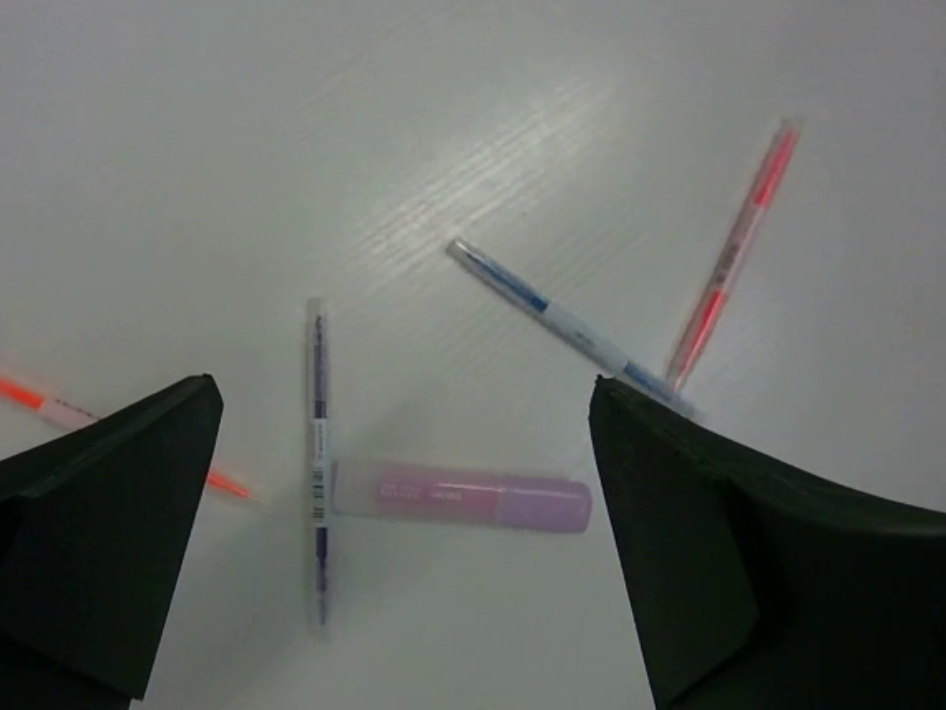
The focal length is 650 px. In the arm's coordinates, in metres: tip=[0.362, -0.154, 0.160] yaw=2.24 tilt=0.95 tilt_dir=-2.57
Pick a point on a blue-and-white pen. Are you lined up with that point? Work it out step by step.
Blue-and-white pen: at (475, 261)
Going straight down, the gripper lands at: (369, 377)
Offset right in the picture ≈ 0.049 m
Offset up in the picture ≈ 0.053 m
Picture right, in the arm's axes = (cos(yaw), sin(yaw)) = (cos(2.24), sin(2.24)) = (-0.620, 0.784)
Picture up, in the arm's axes = (-sin(yaw), cos(yaw)) = (-0.784, -0.620)
Move = offset right × picture right + offset up × picture up = 0.049 × (-0.620, 0.784) + 0.053 × (-0.784, -0.620) = (-0.072, 0.006) m
Target = tip + move = (0.362, -0.154) + (-0.072, 0.006) = (0.290, -0.148) m
Distance to move = √((-0.072)² + 0.006²) = 0.072 m
Lined up (within 0.02 m)? 0.072 ≥ 0.02, so no
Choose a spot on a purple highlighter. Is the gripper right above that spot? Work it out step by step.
Purple highlighter: at (367, 486)
Going straight down, the gripper lands at: (369, 377)
Offset right in the picture ≈ -0.001 m
Offset up in the picture ≈ -0.050 m
Picture right, in the arm's axes = (cos(yaw), sin(yaw)) = (cos(2.24), sin(2.24)) = (-0.620, 0.784)
Picture up, in the arm's axes = (-sin(yaw), cos(yaw)) = (-0.784, -0.620)
Move = offset right × picture right + offset up × picture up = -0.001 × (-0.620, 0.784) + (-0.050) × (-0.784, -0.620) = (0.040, 0.030) m
Target = tip + move = (0.362, -0.154) + (0.040, 0.030) = (0.402, -0.124) m
Distance to move = √(0.040² + 0.030²) = 0.050 m
Lined up (within 0.02 m)? 0.050 ≥ 0.02, so no
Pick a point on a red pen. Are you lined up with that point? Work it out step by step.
Red pen: at (699, 327)
Going straight down, the gripper lands at: (369, 377)
Offset right in the picture ≈ 0.164 m
Offset up in the picture ≈ 0.022 m
Picture right, in the arm's axes = (cos(yaw), sin(yaw)) = (cos(2.24), sin(2.24)) = (-0.620, 0.784)
Picture up, in the arm's axes = (-sin(yaw), cos(yaw)) = (-0.784, -0.620)
Move = offset right × picture right + offset up × picture up = 0.164 × (-0.620, 0.784) + 0.022 × (-0.784, -0.620) = (-0.119, 0.115) m
Target = tip + move = (0.362, -0.154) + (-0.119, 0.115) = (0.243, -0.039) m
Distance to move = √((-0.119)² + 0.115²) = 0.165 m
Lined up (within 0.02 m)? 0.165 ≥ 0.02, so no
